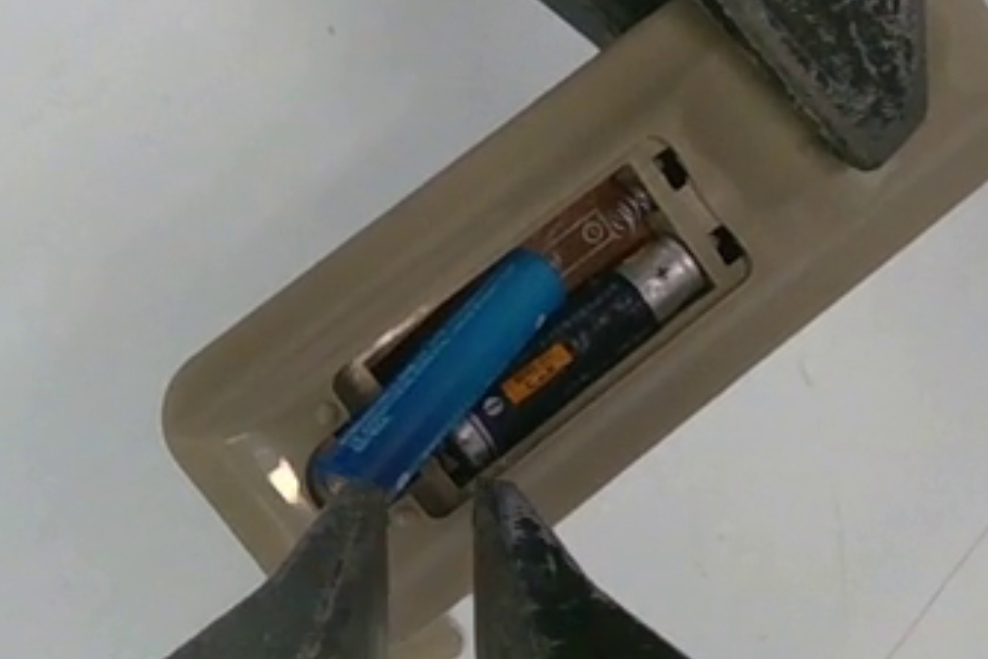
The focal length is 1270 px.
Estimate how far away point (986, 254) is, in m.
0.365
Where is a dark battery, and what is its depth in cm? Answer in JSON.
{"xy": [636, 298], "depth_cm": 16.7}
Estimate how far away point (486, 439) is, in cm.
16.3
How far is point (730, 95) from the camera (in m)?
0.170
